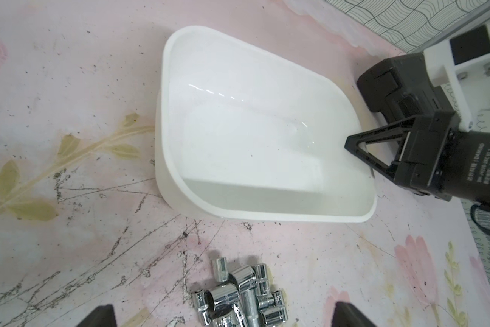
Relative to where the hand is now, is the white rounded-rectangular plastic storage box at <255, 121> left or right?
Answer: right
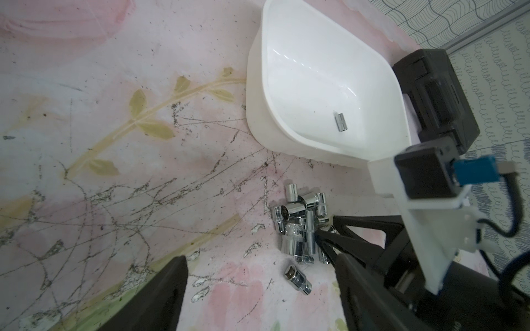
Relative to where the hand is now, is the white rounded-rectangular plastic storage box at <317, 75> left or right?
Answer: right
